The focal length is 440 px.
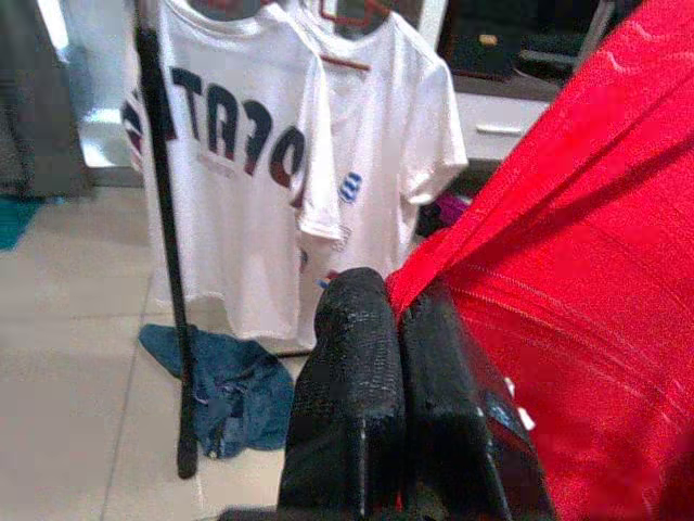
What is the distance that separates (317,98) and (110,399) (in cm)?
78.2

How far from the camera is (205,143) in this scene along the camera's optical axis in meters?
0.68

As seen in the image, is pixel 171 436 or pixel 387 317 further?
pixel 171 436

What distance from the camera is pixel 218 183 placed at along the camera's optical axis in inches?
27.65

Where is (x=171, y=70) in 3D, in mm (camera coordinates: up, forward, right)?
(273, 636, -262)

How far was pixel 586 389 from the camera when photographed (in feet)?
0.37

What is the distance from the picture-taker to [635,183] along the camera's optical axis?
0.326ft

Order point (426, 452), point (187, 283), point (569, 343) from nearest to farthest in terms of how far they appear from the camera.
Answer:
point (426, 452)
point (569, 343)
point (187, 283)

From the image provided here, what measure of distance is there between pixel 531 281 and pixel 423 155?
553mm

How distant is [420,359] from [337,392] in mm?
15

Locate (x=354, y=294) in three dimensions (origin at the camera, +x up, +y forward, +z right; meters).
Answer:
(-0.006, 0.076, 0.000)

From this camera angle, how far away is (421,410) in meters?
0.06

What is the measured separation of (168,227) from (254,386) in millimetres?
406

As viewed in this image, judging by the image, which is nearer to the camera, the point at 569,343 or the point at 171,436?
the point at 569,343

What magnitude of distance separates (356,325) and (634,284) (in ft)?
0.27

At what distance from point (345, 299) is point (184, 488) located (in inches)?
35.55

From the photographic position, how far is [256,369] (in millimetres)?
973

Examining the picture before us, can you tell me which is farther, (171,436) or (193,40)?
(171,436)

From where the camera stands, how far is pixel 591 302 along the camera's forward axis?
0.11 meters

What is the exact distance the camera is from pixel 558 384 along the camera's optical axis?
11.2 cm

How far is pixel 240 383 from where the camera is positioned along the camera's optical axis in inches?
37.12

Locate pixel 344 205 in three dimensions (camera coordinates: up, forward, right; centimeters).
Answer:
(8.7, 72.7, -1.3)

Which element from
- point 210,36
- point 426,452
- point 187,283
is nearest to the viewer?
point 426,452
